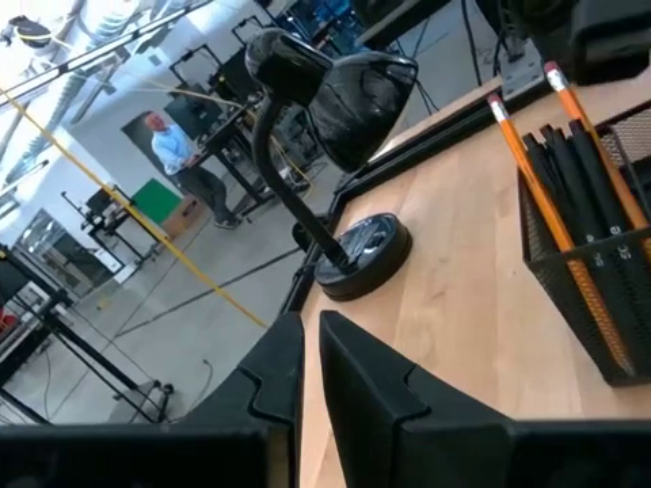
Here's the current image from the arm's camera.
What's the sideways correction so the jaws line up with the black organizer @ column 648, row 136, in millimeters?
right 265
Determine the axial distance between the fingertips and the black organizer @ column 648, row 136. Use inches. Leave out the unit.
8.9
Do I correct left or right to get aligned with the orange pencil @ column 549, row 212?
right
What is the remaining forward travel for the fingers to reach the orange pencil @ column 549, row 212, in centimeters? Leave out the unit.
11.7
